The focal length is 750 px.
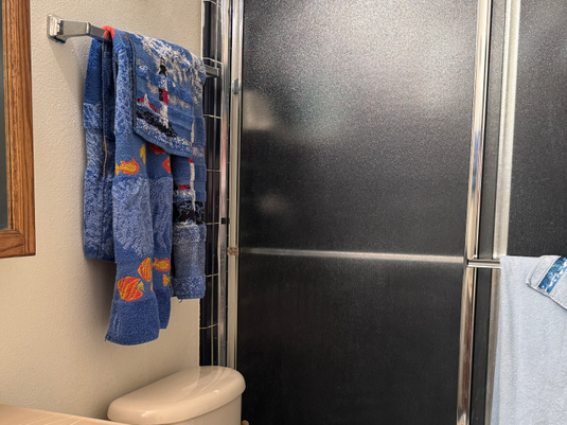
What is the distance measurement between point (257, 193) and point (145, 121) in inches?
24.8

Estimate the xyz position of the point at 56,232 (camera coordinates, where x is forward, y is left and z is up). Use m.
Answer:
(1.42, 0.44, -0.04)

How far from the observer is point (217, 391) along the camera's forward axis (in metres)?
1.65

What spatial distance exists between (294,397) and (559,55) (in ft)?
3.49

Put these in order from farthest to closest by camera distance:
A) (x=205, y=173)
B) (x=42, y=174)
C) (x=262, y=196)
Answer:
(x=262, y=196) > (x=205, y=173) > (x=42, y=174)

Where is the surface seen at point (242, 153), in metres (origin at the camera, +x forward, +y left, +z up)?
(2.07, 0.12, 0.16)

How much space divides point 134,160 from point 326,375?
2.81ft

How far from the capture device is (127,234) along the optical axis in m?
1.44

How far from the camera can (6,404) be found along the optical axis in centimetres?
125

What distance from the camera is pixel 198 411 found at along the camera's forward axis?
157 centimetres

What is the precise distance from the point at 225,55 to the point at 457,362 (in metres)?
1.01

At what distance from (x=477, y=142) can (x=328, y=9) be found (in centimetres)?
52

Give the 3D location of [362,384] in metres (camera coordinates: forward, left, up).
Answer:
(1.95, -0.21, -0.45)

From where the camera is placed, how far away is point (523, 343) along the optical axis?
1.78 meters

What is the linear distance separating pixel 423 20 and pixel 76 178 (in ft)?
3.11

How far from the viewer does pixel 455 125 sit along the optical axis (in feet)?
6.15

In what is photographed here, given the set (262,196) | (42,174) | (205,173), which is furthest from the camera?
(262,196)

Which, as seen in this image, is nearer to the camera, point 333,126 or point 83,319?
point 83,319

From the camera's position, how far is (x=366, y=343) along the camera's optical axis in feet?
6.40

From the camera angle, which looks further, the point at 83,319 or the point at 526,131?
the point at 526,131

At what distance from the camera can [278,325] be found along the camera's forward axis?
204 centimetres

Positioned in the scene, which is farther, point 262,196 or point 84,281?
point 262,196

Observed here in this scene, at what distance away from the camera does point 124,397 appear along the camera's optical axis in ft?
5.08
